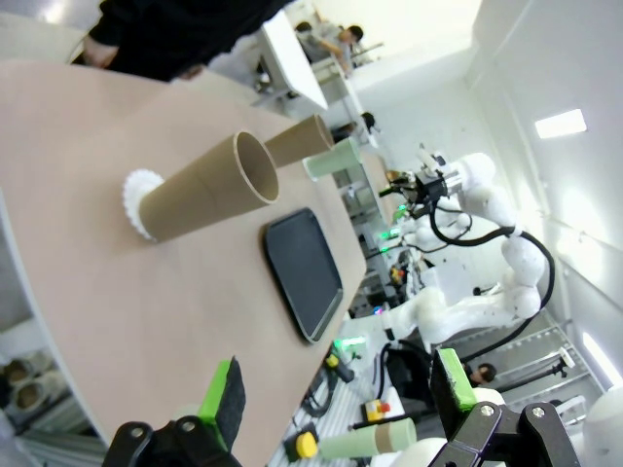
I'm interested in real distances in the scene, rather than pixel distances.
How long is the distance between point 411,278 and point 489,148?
10.872ft

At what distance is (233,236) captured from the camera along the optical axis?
57.9 centimetres

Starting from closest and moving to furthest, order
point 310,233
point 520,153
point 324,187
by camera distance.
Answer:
1. point 310,233
2. point 324,187
3. point 520,153

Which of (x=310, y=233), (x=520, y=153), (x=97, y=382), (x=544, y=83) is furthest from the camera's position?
(x=520, y=153)

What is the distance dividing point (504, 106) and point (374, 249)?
3073mm

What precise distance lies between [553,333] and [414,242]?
2953 millimetres

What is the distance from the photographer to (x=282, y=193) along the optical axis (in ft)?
2.753

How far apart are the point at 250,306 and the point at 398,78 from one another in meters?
4.129

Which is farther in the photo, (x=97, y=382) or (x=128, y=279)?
(x=128, y=279)

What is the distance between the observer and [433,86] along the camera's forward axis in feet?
15.748

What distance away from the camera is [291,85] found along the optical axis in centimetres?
134.0

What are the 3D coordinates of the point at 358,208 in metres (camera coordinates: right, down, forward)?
(0.428, -0.272, 3.284)

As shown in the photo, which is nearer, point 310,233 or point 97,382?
point 97,382

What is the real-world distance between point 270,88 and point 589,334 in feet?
15.147

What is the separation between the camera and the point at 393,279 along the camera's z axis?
253.3 centimetres

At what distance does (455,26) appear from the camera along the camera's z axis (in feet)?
12.054

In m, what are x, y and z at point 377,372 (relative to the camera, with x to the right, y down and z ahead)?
(0.285, 0.593, 1.478)

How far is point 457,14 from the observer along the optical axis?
3.675 m

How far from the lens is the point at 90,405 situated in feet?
0.828

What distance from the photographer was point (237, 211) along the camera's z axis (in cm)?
37.3

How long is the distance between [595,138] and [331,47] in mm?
2712

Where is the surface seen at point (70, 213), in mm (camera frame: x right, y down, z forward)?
(-247, -25, 303)

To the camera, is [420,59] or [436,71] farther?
[436,71]
